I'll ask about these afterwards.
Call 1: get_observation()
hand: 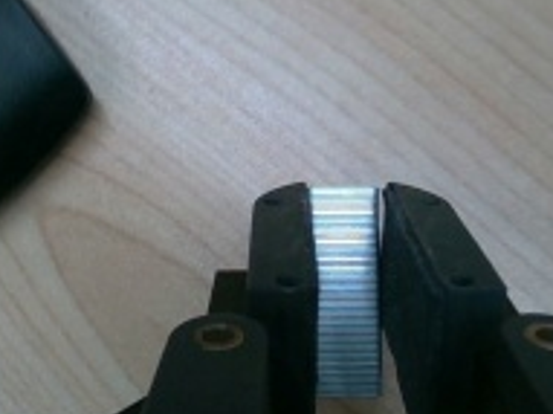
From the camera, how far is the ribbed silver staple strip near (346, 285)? 9.7 centimeters
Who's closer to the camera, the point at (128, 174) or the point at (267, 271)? the point at (267, 271)
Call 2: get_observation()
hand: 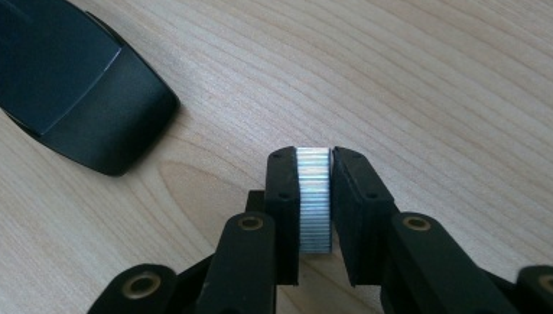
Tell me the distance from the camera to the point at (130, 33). 14.1 centimeters
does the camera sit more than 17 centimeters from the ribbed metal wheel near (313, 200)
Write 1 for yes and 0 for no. 0
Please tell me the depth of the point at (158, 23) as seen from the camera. 14.0 centimeters
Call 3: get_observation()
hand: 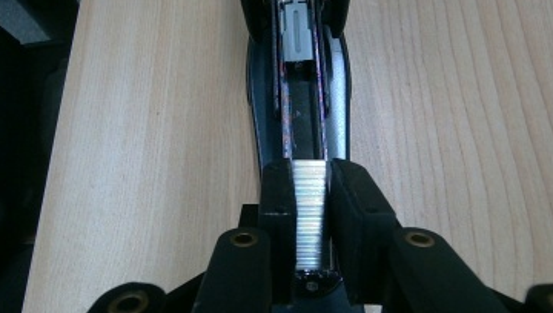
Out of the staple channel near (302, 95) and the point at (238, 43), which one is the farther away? the point at (238, 43)
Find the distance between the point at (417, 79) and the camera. 17.8 centimeters
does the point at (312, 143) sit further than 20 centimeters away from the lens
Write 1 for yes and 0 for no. 0
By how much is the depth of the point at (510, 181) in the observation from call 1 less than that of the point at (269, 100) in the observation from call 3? 3.4 centimeters
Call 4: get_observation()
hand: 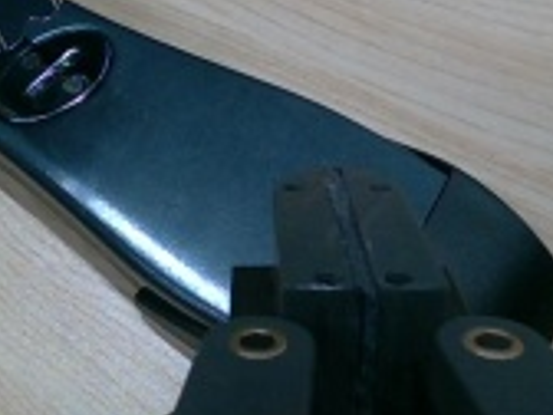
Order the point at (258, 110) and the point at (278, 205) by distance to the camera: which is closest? the point at (278, 205)
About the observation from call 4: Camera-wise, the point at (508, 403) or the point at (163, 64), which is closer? the point at (508, 403)
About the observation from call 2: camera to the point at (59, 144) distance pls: 11.6 centimeters
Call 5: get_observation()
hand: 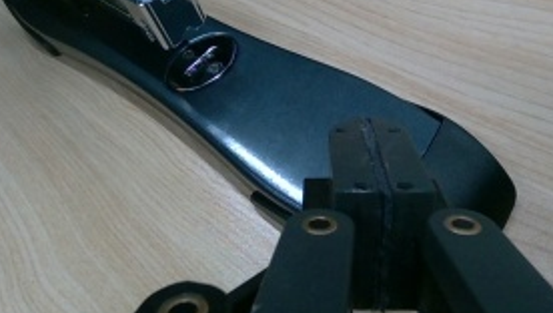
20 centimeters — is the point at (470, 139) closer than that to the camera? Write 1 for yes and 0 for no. 1
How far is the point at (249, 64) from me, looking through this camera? 14.9 centimeters
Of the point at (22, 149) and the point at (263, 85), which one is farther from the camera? the point at (22, 149)
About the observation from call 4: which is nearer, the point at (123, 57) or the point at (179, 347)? the point at (179, 347)
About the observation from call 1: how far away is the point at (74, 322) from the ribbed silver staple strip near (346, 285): 5.9 centimeters
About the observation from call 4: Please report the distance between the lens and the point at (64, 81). 14.9 centimeters
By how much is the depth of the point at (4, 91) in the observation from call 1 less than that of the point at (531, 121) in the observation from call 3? 4.4 centimeters
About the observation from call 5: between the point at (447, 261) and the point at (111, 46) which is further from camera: the point at (111, 46)
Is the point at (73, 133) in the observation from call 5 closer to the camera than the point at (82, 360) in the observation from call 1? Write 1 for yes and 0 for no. 0
